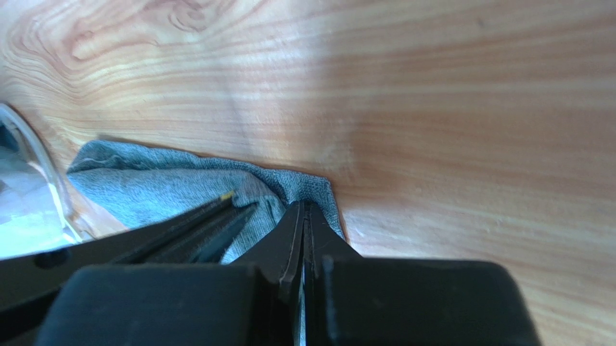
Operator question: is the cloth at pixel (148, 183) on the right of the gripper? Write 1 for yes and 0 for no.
0
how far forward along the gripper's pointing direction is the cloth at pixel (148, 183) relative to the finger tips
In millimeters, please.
Roughly 41 millimeters ahead of the tips.
